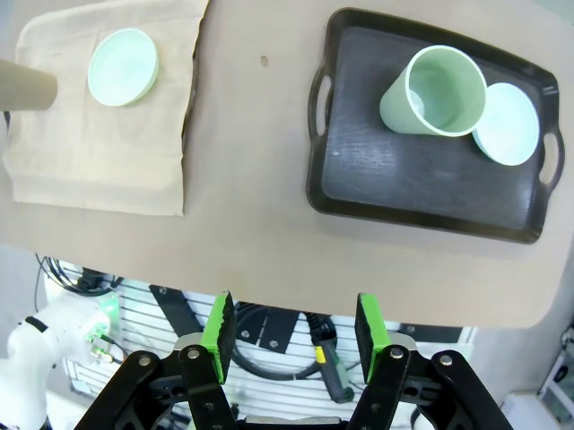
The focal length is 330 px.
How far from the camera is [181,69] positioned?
0.409m

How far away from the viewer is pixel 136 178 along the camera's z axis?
43.5 cm

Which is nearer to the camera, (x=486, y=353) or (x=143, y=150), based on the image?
(x=143, y=150)

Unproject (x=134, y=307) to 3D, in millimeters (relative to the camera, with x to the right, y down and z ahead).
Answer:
(-352, 193, 660)

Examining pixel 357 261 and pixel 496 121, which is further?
pixel 357 261

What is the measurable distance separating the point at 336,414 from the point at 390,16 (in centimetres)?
82.0

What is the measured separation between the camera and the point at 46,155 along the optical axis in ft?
1.460

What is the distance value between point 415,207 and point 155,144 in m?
0.384

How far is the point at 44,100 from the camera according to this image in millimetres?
399

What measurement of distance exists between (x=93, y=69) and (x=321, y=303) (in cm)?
49.1

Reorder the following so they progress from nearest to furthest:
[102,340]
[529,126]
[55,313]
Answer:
[529,126] → [55,313] → [102,340]

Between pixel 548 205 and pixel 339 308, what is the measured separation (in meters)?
0.403

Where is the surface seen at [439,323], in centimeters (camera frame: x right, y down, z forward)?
(24.5, 16.9, 48.4)

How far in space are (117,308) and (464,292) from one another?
0.707 meters

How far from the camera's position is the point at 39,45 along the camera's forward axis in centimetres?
40.3

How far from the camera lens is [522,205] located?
433mm

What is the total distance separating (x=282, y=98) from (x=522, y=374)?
2125 mm

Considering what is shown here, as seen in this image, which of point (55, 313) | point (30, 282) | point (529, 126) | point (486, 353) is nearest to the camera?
point (529, 126)

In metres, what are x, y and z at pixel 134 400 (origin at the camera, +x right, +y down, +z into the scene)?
(-0.049, 0.056, 0.082)

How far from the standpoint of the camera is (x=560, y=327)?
1427 millimetres

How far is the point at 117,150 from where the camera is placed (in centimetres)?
44.0

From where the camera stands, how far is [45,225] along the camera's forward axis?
0.484m

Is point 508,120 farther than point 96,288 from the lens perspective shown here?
No
